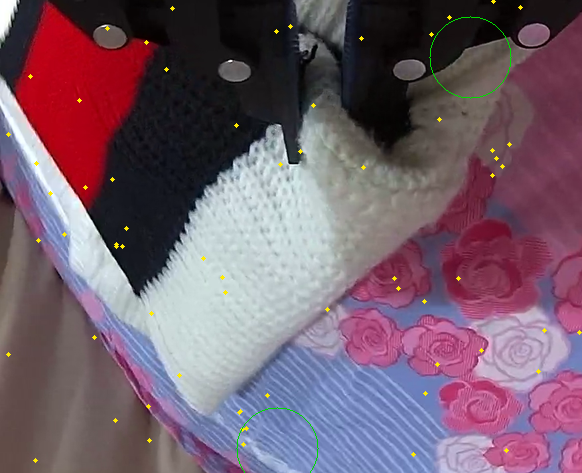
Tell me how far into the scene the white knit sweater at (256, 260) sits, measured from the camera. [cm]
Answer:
Roughly 15.0 centimeters.
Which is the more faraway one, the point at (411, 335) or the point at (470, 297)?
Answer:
The point at (411, 335).
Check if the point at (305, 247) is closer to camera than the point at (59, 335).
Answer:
Yes.
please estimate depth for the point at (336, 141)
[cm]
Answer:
Roughly 10.4 centimeters.
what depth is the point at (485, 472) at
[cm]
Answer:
Roughly 17.8 centimeters.
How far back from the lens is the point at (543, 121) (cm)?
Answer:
Roughly 10.9 centimeters.
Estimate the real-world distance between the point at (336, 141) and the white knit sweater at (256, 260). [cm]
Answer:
Roughly 6.1 centimeters.
